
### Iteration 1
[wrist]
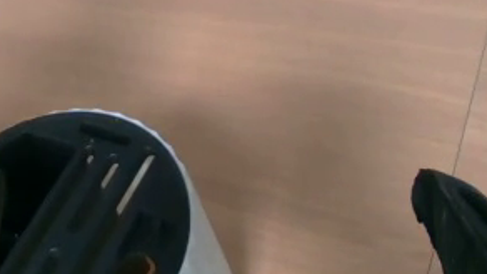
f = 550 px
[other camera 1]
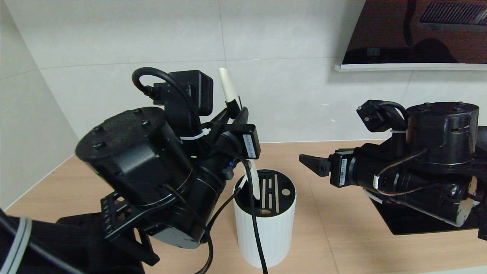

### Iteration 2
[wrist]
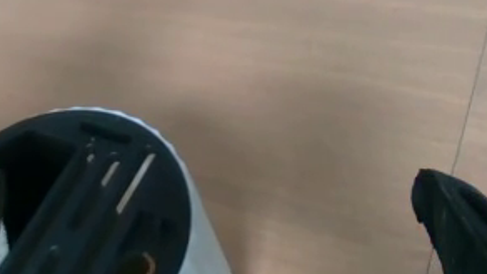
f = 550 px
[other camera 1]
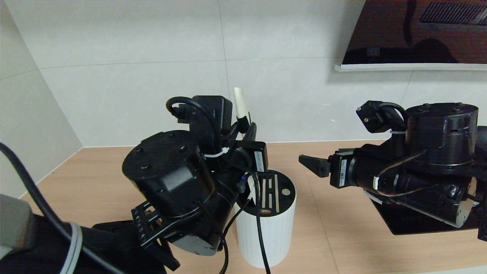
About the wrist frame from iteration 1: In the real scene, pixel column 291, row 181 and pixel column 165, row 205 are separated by 24.6 centimetres, point to point.
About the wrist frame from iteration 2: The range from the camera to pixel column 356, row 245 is 44.1 centimetres.
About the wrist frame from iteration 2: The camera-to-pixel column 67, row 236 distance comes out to 24.3 centimetres.
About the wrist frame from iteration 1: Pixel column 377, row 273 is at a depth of 42.5 centimetres.
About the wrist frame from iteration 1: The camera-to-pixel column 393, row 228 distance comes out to 44.7 centimetres.
